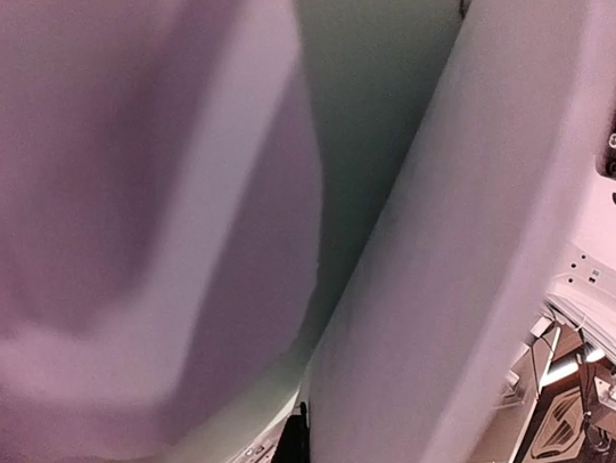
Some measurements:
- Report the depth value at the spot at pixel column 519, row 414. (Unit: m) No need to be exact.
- 0.76 m
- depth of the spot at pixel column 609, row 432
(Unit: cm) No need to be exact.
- 61 cm
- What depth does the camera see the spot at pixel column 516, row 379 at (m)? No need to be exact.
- 0.84 m
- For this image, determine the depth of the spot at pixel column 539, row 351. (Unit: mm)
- 848 mm
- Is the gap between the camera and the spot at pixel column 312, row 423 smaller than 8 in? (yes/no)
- yes
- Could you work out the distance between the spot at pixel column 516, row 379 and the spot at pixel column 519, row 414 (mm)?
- 105 mm
